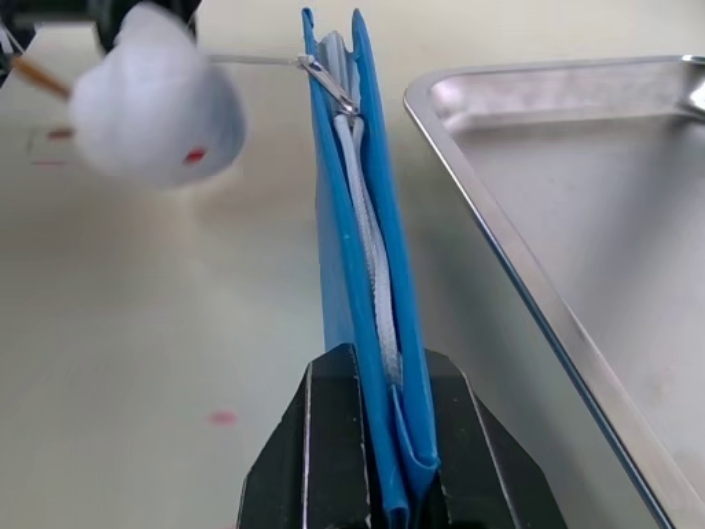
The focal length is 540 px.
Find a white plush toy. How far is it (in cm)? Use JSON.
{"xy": [157, 117], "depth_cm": 16.8}
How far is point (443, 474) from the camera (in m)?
0.062
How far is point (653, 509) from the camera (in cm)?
11.4
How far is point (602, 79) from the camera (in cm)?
27.5
